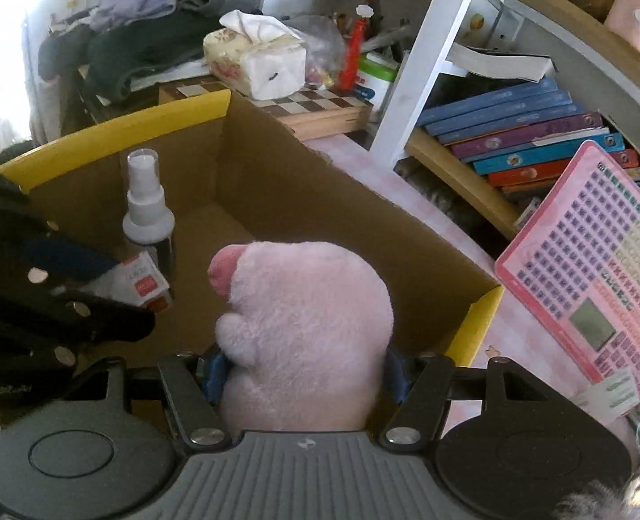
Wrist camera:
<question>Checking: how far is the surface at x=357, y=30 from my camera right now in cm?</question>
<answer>40.6</answer>
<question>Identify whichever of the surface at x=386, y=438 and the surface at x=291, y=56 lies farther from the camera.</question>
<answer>surface at x=291, y=56</answer>
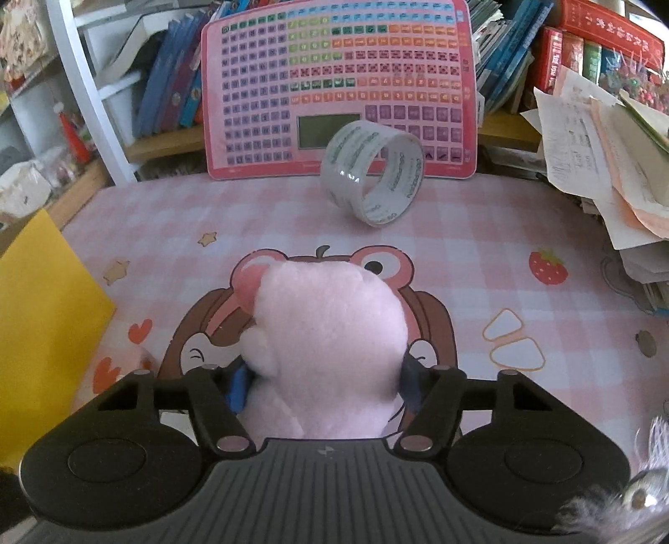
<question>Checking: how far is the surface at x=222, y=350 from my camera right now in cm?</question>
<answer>20.1</answer>
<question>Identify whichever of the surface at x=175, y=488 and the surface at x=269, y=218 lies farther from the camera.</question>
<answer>surface at x=269, y=218</answer>
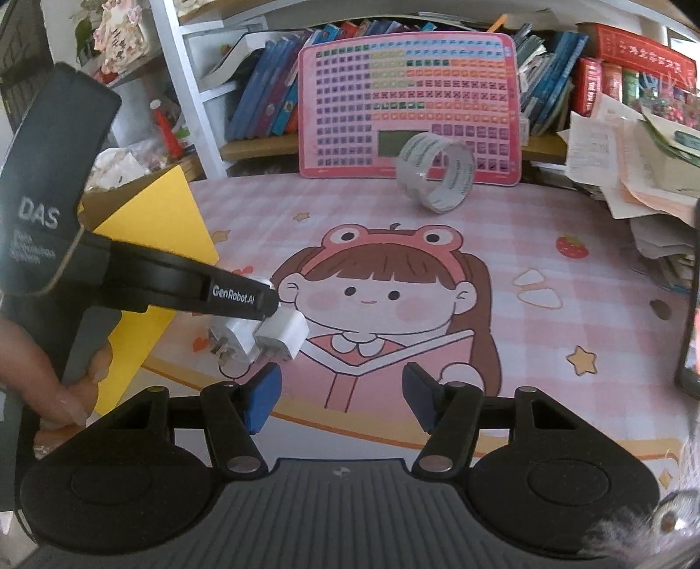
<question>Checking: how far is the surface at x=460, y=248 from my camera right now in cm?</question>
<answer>29.1</answer>
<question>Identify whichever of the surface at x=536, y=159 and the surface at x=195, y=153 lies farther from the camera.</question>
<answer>surface at x=195, y=153</answer>
